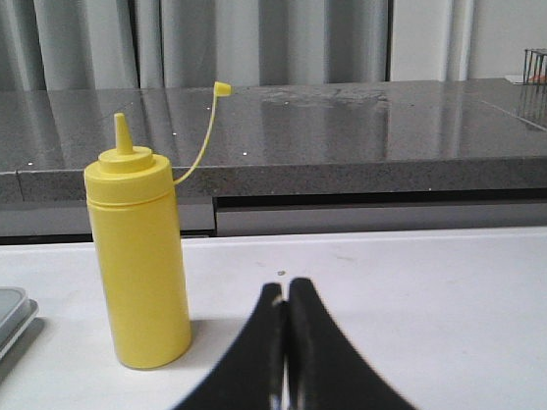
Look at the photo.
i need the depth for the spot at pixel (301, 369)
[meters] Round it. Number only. 0.09
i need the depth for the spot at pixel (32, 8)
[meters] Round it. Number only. 1.11
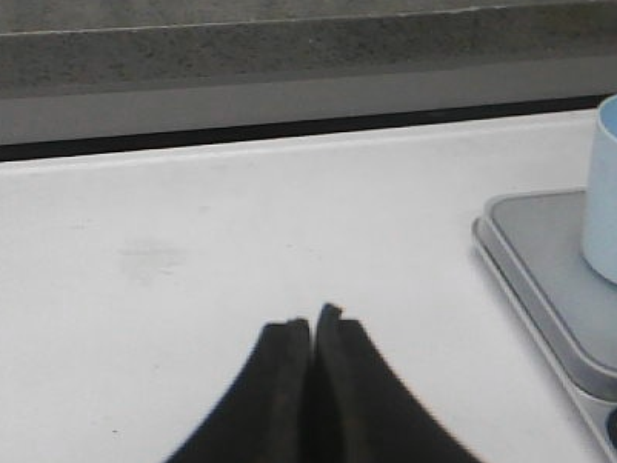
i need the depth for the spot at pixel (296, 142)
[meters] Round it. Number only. 0.58
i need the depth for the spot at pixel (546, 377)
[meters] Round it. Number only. 0.39
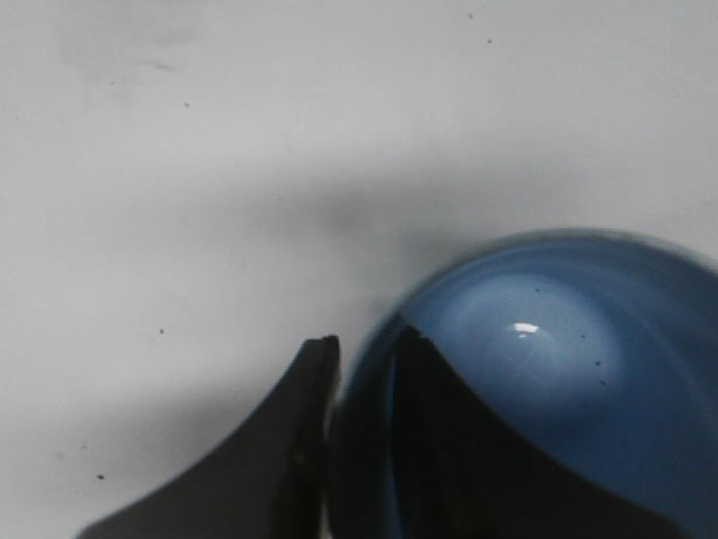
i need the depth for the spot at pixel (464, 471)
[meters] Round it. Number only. 0.07
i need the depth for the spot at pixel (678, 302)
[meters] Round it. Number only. 0.17
